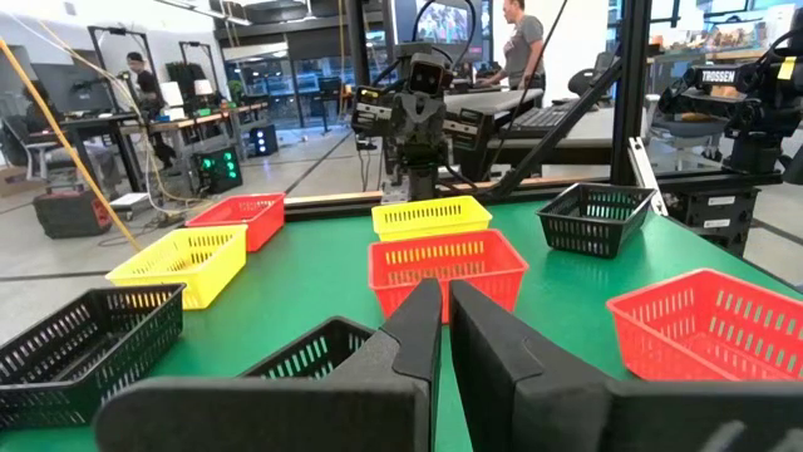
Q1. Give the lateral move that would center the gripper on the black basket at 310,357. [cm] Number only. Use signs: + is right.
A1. -9.0

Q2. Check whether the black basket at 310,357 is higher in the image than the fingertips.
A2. no

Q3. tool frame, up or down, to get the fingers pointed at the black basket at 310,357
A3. down

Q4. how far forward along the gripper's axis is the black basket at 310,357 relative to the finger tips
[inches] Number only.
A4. 7.3

